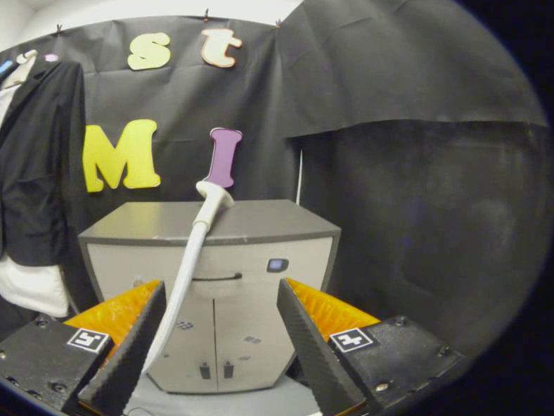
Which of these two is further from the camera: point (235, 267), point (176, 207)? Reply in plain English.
Probably point (176, 207).
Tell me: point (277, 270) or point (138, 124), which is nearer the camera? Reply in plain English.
Point (277, 270), I think.
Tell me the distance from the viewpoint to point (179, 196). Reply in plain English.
It's 872 mm away.
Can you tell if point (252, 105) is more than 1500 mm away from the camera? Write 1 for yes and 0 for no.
0
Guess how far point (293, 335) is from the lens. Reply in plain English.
It's about 112 mm away.
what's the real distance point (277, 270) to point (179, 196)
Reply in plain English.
Looks like 618 mm.
